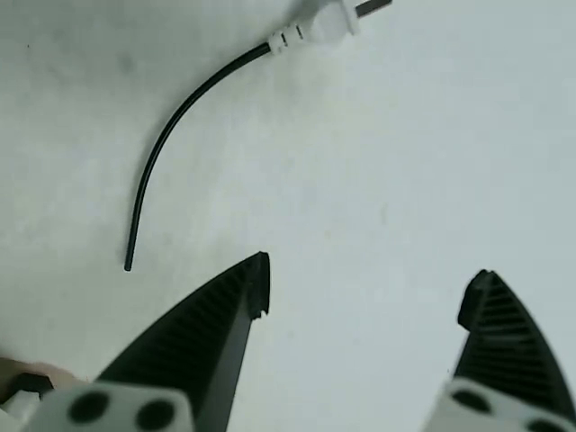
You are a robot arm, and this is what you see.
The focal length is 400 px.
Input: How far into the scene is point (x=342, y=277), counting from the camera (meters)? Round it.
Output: The camera sees point (x=342, y=277) at a depth of 0.22 m.
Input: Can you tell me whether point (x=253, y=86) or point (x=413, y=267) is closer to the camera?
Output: Of point (x=253, y=86) and point (x=413, y=267), the one in front from the camera's view is point (x=253, y=86).
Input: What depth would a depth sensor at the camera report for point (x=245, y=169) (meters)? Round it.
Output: Relative to the camera, point (x=245, y=169) sits at a depth of 0.19 m.
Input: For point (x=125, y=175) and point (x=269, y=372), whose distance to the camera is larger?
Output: In terms of distance to the camera, between point (x=125, y=175) and point (x=269, y=372) the larger belongs to point (x=269, y=372).
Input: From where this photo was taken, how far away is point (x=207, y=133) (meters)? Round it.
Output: The z-distance from the camera to point (x=207, y=133) is 0.18 m.
